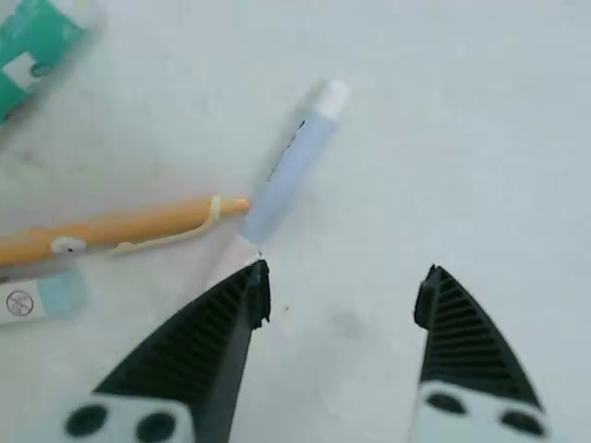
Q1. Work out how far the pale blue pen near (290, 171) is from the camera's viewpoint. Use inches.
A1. 7.5 in

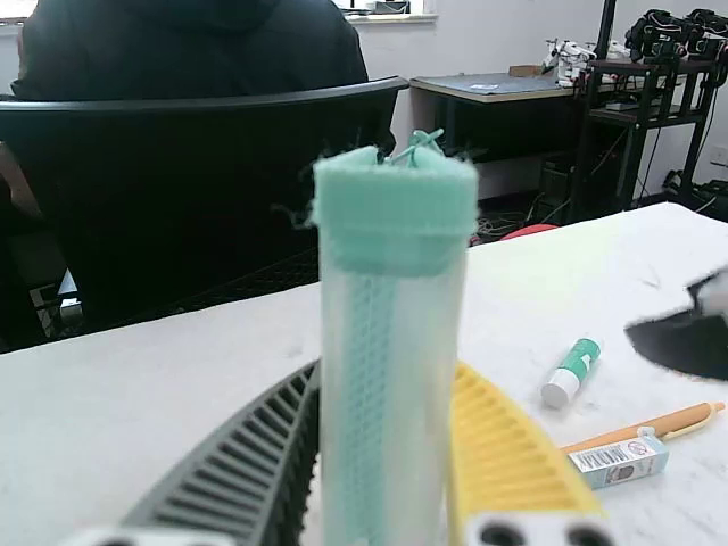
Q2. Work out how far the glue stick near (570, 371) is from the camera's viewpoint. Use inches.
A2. 15.1 in

